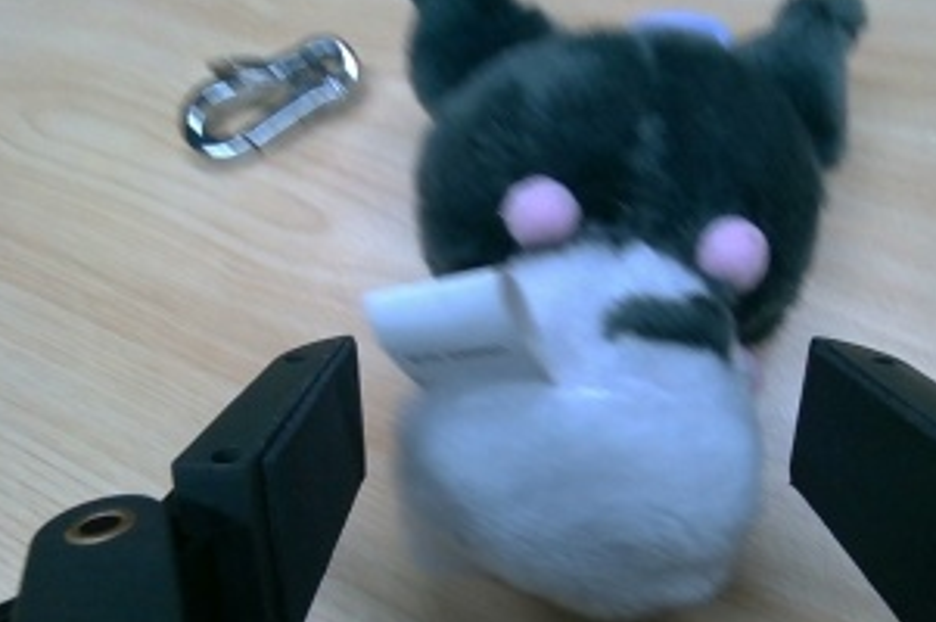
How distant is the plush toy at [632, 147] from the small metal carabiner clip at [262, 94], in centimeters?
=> Best guess: 12.3 cm.
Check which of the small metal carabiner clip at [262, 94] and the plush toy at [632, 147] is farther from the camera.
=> That would be the small metal carabiner clip.
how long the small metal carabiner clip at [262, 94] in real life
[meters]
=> 0.047 m end to end.
